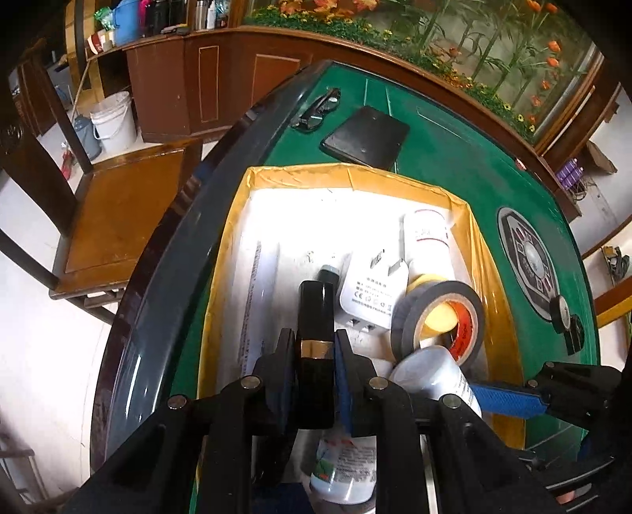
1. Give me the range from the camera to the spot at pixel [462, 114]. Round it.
83 centimetres
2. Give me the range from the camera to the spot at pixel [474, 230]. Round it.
17 centimetres
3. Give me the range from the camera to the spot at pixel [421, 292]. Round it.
12 centimetres
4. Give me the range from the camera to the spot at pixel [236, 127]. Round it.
21 centimetres
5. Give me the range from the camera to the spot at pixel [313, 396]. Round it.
10 centimetres
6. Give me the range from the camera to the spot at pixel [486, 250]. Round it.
16 centimetres
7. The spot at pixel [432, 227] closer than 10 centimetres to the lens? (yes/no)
no
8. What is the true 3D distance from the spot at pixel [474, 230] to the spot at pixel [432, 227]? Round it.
4 centimetres
